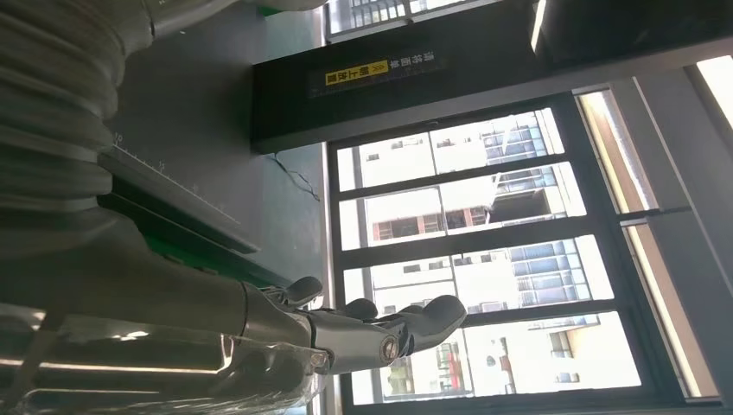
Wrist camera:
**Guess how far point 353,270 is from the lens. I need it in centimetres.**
315 cm.

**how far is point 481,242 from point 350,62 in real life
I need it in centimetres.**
252 cm.

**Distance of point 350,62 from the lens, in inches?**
20 in.

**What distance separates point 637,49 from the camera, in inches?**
16 in.

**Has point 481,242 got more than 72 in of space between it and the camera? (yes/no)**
Yes.

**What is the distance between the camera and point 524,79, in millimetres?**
446 mm.

